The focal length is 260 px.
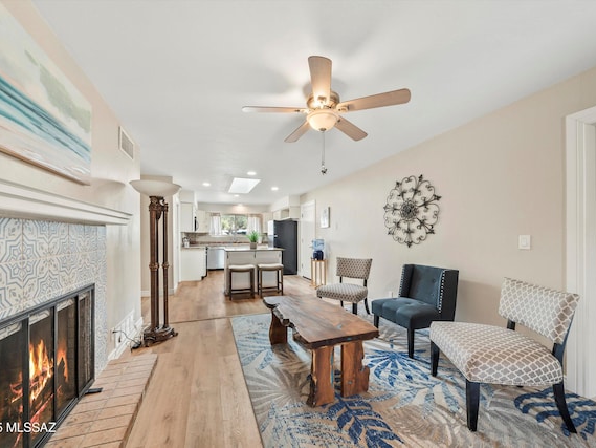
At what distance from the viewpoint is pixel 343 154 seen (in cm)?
369

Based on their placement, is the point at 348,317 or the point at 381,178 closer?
the point at 348,317

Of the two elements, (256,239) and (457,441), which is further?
(256,239)

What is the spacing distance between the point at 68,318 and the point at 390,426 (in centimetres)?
213

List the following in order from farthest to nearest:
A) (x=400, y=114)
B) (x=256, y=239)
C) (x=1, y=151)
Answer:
(x=256, y=239) > (x=400, y=114) > (x=1, y=151)

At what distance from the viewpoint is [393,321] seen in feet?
8.68

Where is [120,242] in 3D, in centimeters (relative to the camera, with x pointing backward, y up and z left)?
(-254, -18, 173)

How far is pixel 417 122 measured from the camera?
8.63 ft

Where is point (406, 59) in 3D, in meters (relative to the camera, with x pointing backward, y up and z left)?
(-1.65, 1.05, -0.70)

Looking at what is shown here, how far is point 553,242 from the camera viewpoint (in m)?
2.01

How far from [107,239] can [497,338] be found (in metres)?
3.09

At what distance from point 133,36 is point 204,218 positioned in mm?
7707

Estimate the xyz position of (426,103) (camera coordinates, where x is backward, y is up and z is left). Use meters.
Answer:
(-2.24, 1.04, -1.12)

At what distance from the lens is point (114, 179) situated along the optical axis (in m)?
2.34

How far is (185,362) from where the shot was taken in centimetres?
241

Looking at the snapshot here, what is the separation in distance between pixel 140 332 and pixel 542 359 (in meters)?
3.68

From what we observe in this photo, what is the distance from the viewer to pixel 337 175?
16.5 ft

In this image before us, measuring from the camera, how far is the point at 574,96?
6.22 feet

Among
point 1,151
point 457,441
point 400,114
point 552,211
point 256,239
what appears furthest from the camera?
point 256,239

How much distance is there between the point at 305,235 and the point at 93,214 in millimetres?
5765

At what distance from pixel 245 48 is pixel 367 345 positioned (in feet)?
9.33

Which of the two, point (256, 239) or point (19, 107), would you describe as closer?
point (19, 107)

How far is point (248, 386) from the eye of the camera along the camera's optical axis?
202cm
